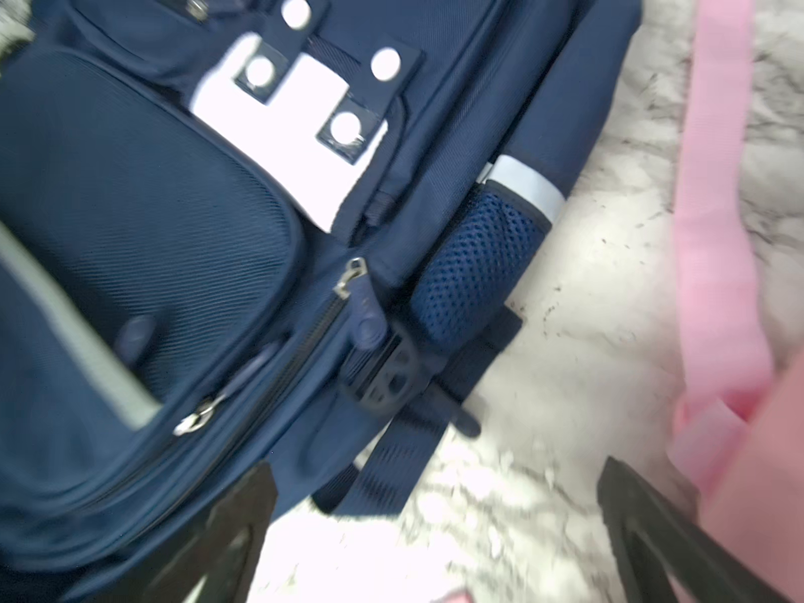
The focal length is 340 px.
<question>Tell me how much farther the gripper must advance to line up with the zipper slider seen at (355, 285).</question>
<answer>about 0.056 m</answer>
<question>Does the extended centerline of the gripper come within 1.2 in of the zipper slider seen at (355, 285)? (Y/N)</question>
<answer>N</answer>
